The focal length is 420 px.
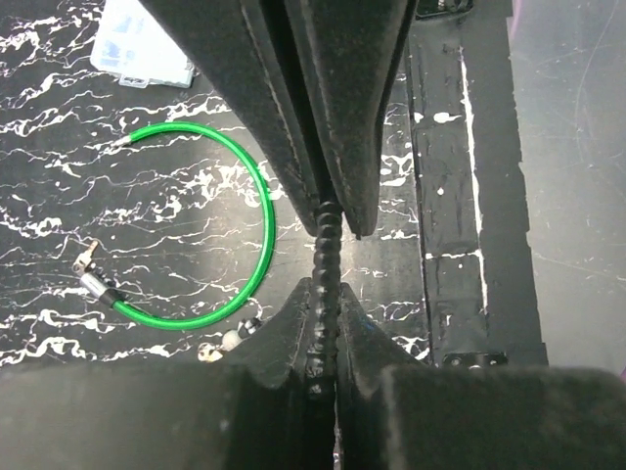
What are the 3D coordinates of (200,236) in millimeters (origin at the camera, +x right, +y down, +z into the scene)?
(-147, 2, 563)

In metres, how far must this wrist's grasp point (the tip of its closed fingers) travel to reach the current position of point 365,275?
0.363

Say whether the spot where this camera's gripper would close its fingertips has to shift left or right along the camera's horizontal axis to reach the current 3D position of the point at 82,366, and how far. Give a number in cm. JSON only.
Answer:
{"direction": "left", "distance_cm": 2.3}

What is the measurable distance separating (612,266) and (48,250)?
727mm

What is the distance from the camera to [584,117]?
46.7 centimetres

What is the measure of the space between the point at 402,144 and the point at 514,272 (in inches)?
7.81

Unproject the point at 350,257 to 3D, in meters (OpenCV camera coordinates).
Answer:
(0.046, 0.027, 0.513)

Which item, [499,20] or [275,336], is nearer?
[275,336]

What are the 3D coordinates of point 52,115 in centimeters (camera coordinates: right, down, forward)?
(-38.6, -17.8, 64.0)

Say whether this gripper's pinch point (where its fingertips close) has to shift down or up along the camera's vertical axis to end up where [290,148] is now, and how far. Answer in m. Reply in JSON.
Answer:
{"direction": "up", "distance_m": 0.036}

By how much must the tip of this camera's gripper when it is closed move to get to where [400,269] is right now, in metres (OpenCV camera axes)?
(0.100, 0.022, 0.348)

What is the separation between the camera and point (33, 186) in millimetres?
635

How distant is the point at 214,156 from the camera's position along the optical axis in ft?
1.870

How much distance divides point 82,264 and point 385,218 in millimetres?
422

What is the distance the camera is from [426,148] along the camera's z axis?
50.7cm

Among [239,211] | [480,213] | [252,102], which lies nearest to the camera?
[252,102]

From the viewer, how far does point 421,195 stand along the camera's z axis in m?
0.503

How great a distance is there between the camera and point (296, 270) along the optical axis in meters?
0.528

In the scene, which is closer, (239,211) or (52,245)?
(239,211)

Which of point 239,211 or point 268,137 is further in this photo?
point 239,211

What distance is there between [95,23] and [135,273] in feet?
1.250

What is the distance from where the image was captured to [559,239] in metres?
0.459

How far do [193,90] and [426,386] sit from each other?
24.35 inches

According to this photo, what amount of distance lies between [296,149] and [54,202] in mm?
654

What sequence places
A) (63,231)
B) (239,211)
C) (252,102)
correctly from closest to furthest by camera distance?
(252,102), (239,211), (63,231)

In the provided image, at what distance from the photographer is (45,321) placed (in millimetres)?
606

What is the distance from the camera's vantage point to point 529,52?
1.603 feet
